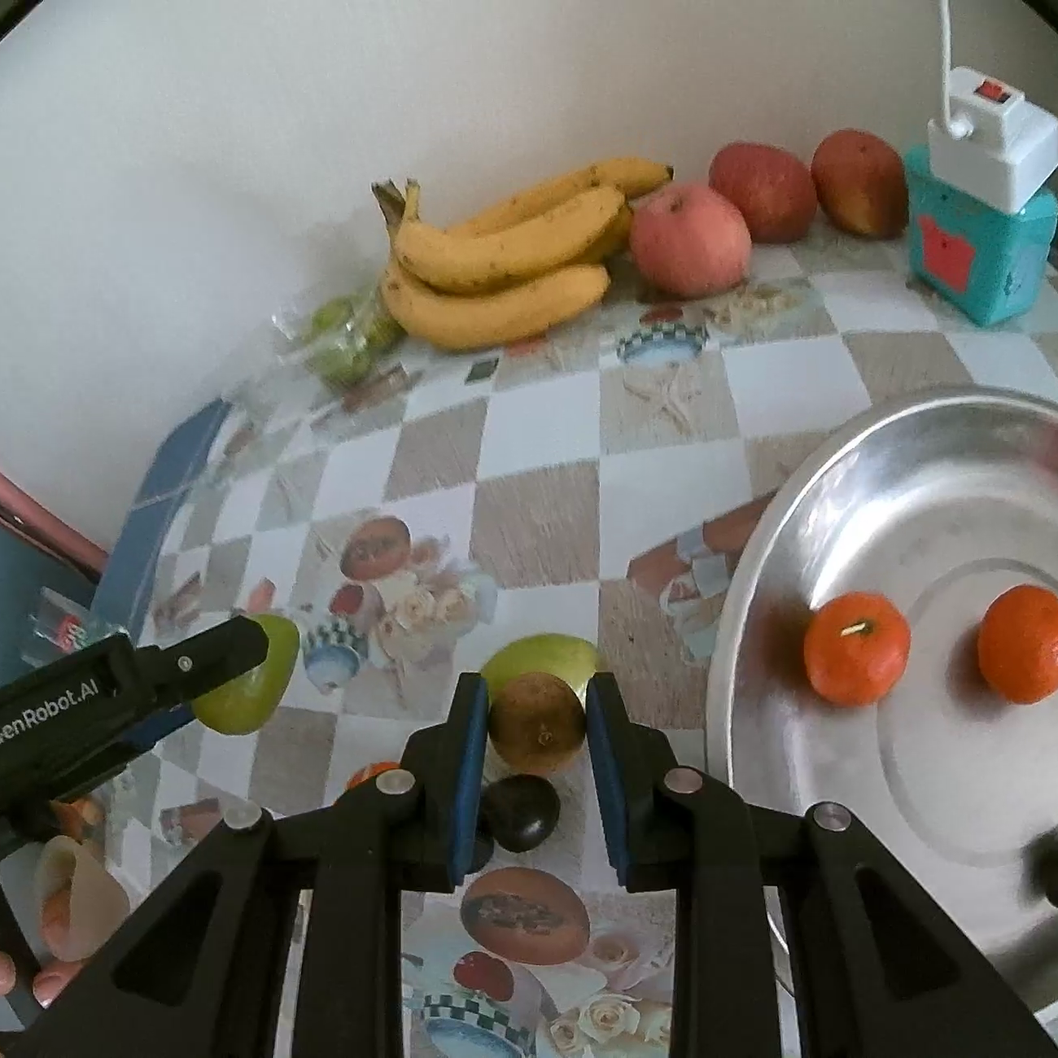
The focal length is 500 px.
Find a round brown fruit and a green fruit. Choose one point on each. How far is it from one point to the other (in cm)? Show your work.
Round brown fruit: at (538, 725), depth ≈ 11.3 cm
Green fruit: at (542, 656), depth ≈ 16.1 cm
Difference across the image ≈ 0.8 cm
Depth difference = 16.1 − 11.3 = 4.8 cm
Total distance = √(difference across the image² + depth difference²) = √(0.8² + 4.8²) = 4.9 cm
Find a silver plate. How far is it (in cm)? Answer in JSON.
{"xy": [900, 489], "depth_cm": 15.1}
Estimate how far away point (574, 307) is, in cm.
26.7
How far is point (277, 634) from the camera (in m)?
0.170
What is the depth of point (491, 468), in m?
0.251
